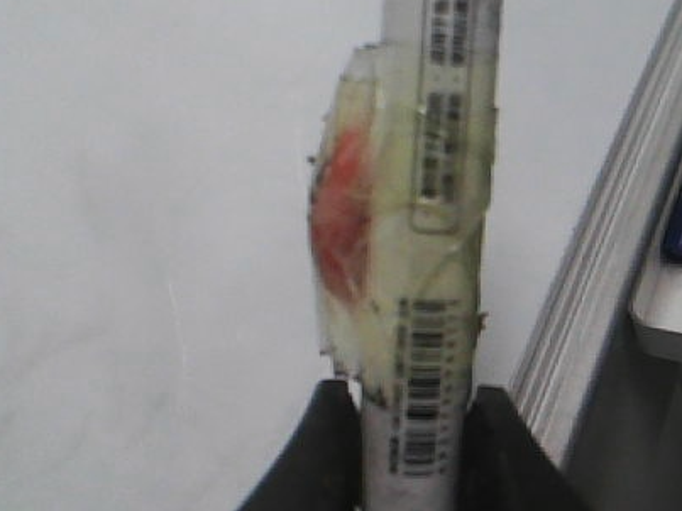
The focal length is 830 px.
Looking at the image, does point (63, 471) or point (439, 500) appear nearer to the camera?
point (439, 500)

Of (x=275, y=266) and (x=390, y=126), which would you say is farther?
(x=275, y=266)

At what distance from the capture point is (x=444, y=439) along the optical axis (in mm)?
109

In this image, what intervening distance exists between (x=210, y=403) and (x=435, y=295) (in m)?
0.09

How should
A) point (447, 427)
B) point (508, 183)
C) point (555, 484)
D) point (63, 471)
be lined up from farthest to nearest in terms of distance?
point (508, 183)
point (63, 471)
point (447, 427)
point (555, 484)

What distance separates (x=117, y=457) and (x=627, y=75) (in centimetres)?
17.6

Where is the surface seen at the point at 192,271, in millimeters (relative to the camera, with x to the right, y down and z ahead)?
(-32, 3, 186)

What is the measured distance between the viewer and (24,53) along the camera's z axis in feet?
0.62

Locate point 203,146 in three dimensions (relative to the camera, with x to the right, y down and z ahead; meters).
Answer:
(-0.032, -0.025, 0.196)

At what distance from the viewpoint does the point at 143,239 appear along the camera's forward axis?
18.5 cm

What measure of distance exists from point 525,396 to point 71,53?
0.13 meters

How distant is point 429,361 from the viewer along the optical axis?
0.10 metres

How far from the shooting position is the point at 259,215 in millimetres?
195

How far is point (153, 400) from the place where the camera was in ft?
0.58

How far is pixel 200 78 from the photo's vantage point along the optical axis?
0.20 m

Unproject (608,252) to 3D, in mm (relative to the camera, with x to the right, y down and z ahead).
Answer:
(71, -1, 216)

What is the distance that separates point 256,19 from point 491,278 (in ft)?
0.29

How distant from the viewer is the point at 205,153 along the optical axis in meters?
0.20

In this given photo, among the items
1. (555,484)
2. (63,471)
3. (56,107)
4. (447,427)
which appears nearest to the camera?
(555,484)

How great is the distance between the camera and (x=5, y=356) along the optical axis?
0.17 metres

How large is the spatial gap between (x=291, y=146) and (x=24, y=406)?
0.265 feet

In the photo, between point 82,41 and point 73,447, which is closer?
point 73,447
